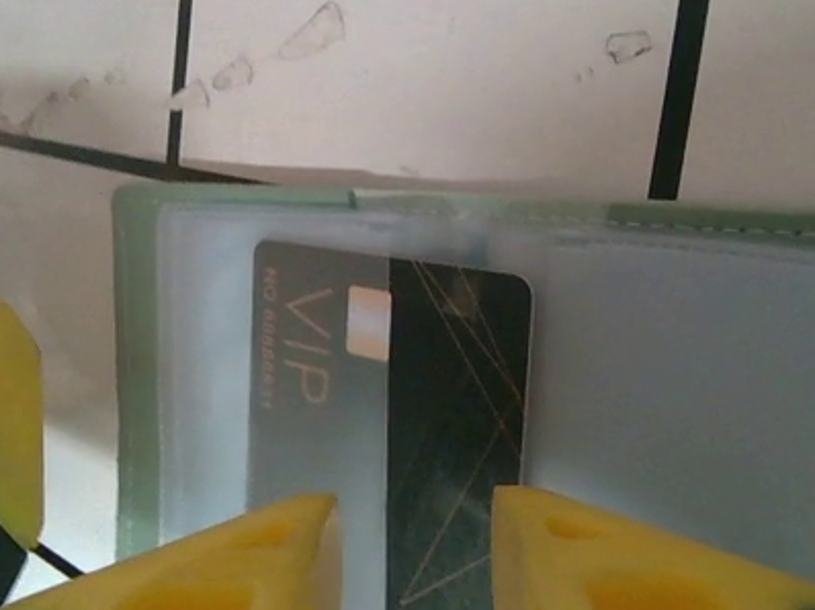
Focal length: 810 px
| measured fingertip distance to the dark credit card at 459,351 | 3 cm. |
